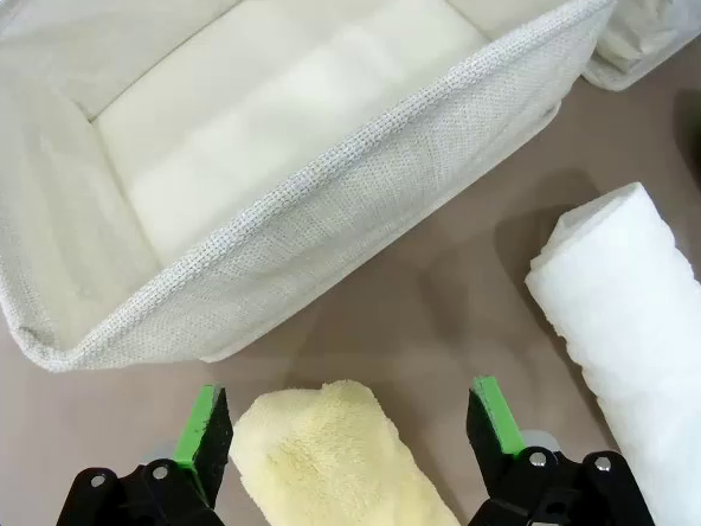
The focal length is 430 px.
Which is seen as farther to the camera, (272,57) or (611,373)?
(272,57)

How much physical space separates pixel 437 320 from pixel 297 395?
0.319 feet

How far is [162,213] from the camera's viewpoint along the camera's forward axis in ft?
0.86

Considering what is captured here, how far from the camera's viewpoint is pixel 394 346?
0.24 metres

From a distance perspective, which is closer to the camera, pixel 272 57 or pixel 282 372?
pixel 282 372

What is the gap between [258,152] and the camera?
260 millimetres

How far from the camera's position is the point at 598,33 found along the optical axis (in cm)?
13.9

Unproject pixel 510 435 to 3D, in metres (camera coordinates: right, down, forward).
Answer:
(0.044, 0.047, 0.104)

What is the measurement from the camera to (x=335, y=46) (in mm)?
267

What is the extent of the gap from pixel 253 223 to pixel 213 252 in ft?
0.05

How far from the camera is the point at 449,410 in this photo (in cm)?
23.0

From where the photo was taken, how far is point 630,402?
16.9cm

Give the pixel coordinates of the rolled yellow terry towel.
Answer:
(343, 467)

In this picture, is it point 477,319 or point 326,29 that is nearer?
point 477,319

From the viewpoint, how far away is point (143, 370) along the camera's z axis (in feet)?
0.83

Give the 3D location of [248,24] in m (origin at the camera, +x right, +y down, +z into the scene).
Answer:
(-0.074, -0.176, 0.276)

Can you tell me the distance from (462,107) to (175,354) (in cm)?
14.7

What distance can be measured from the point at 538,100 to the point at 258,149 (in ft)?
0.55
